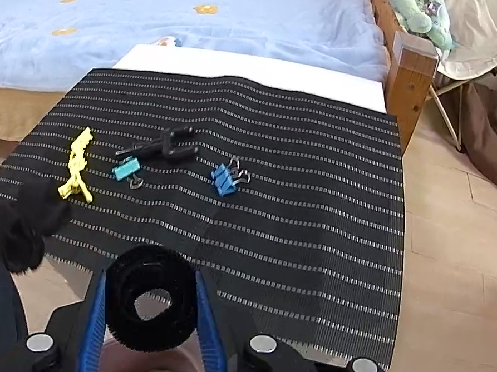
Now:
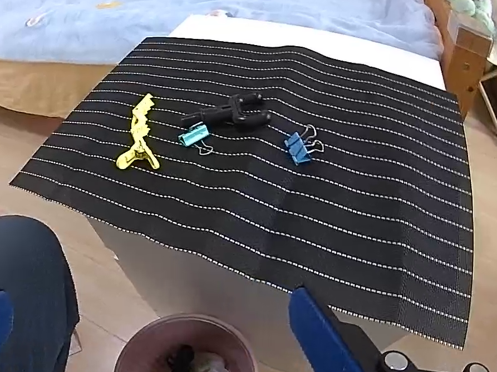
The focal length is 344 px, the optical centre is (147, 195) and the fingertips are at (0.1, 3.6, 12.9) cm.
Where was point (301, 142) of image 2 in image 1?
[227, 173]
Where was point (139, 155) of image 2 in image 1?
[74, 189]
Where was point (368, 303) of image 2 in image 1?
[286, 328]
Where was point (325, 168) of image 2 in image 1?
[249, 198]
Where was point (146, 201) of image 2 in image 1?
[79, 232]
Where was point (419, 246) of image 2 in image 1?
[342, 270]
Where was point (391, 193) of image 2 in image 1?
[315, 220]
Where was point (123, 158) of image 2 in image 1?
[60, 191]
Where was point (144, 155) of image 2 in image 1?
[79, 189]
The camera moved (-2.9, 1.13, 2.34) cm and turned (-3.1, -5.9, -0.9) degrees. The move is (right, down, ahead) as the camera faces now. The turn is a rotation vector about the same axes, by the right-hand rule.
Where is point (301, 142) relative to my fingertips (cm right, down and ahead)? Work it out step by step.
Match in image 1: (227, 173)
Lens distortion: too large to triangulate
Depth by eye ≈ 26.8 cm
Right of the camera ≈ 13.0 cm
Down from the camera ≈ -4.5 cm
From the fingertips = (right, down, depth) - fingertips = (13.0, -4.5, 26.8) - (0.1, 3.6, 12.9) = (12.9, -8.1, 13.9) cm
Would closing now pinch that exact spot? no
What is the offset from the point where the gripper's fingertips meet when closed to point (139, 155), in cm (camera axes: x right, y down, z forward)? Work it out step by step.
Match in image 1: (74, 189)
Lens distortion: small
Without the rotation = (74, 189) rotated by (3.1, 5.9, 0.9) degrees = (110, 170)
Disparity in x = 110 - 139 = -29 px
Pixels from centre = 110 - 147 = -37 px
Depth = (focal length * move right - pixels from centre * move ahead) / disparity = (344 * (-2.9) - (-37) * 2.34) / (-29) = (-997.6 - (-86.58)) / (-29) = -911.02 / (-29) = 31.4 cm
Right of the camera = (x - centre x) * depth / focal length = (139 - 147) * 31.4 / 344 = -0.7 cm
Down from the camera = (y - centre y) * depth / focal length = (155 - 195) * 31.4 / 344 = -3.7 cm
From the fingertips = (right, down, depth) - fingertips = (-0.7, -3.7, 31.4) - (0.1, 3.6, 12.9) = (-0.8, -7.3, 18.5) cm
Would closing now pinch that exact spot? no
